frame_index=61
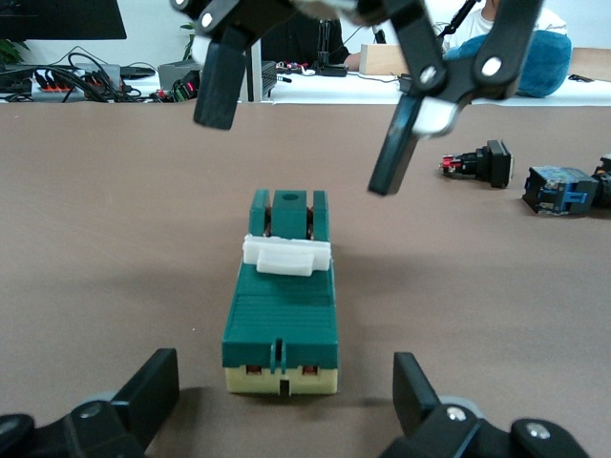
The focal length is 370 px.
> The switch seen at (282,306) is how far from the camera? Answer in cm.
15.1
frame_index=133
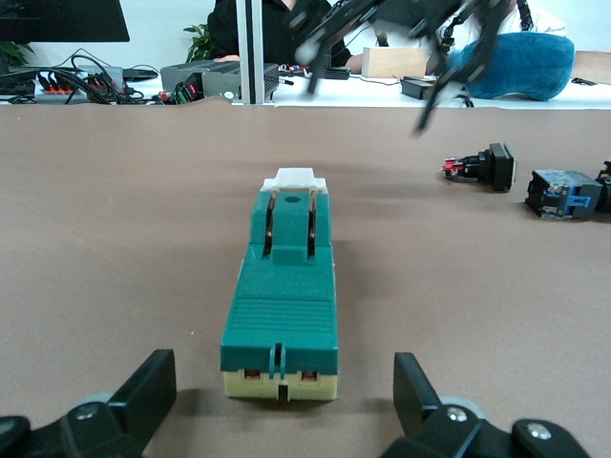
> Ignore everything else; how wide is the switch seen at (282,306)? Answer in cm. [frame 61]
4.3
